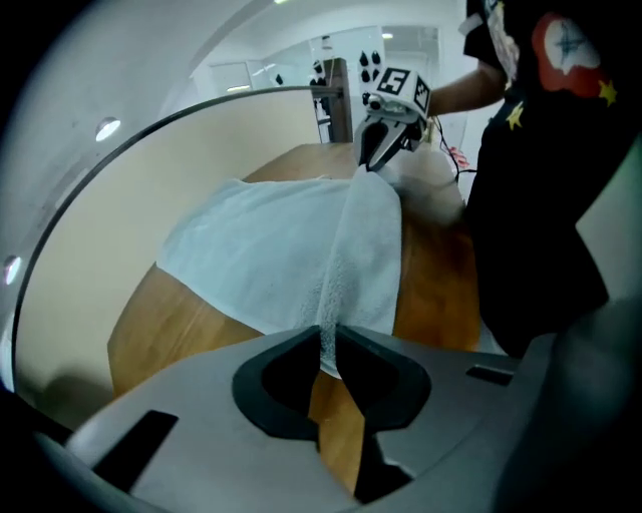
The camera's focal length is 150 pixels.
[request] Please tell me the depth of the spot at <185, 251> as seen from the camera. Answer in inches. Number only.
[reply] 9.9
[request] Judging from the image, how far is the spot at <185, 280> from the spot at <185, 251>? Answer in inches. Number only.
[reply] 3.4
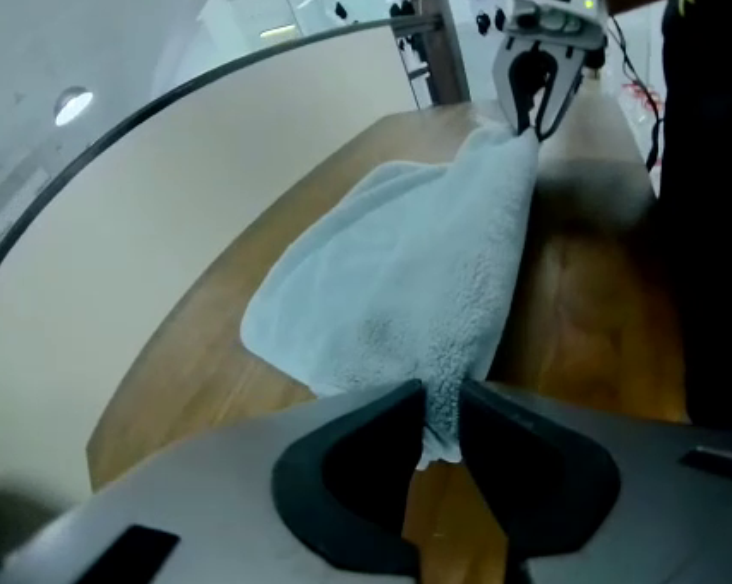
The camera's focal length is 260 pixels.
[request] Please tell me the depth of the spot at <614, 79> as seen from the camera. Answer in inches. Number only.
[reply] 35.1
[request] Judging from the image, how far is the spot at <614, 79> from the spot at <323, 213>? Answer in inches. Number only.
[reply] 89.7
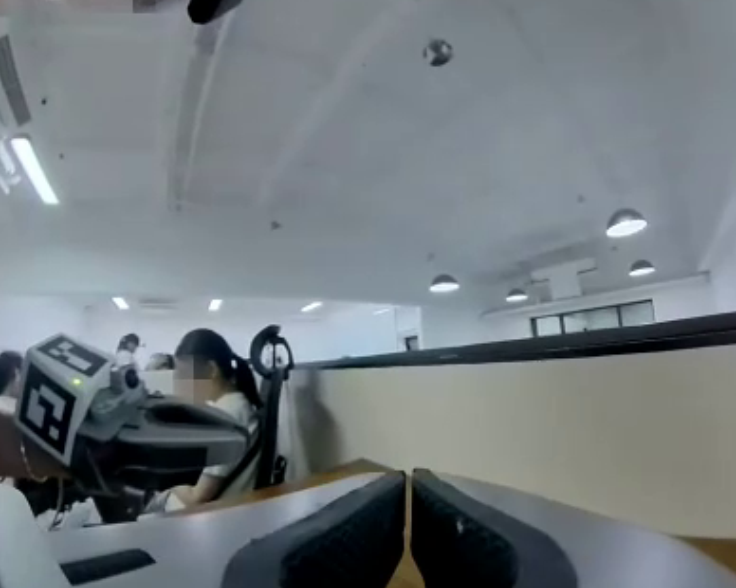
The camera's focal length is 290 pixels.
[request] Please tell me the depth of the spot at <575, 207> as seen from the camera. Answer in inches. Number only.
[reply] 140.7
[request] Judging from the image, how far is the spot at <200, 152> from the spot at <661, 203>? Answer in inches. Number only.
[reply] 241.1
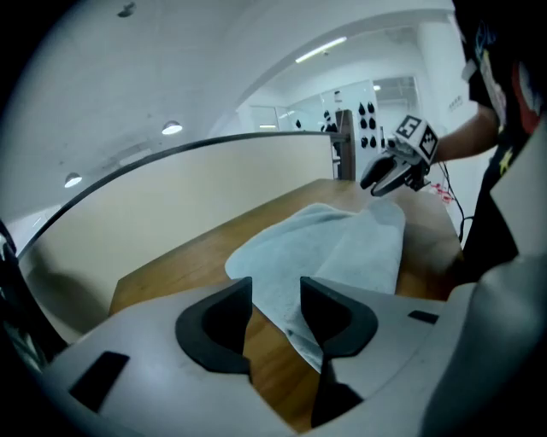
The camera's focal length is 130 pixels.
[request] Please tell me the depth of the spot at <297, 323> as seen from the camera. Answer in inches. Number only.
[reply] 5.1
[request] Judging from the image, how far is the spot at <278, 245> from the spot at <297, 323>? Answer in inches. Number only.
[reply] 6.2
